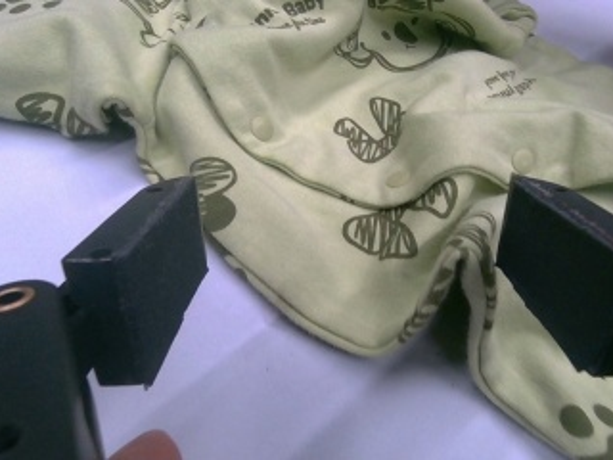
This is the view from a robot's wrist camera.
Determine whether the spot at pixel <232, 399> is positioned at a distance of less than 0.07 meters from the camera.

Nope

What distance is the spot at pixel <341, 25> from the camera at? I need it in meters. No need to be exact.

0.18 meters

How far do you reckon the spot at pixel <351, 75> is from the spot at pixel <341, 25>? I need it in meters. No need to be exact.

0.02 meters

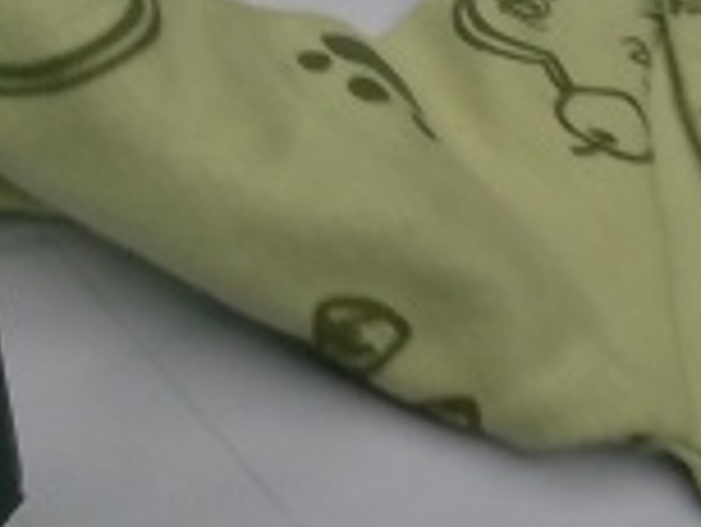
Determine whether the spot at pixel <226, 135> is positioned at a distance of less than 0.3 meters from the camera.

Yep

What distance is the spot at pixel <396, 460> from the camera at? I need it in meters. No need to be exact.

0.15 meters

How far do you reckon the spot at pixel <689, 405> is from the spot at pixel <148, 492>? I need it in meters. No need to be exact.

0.09 meters

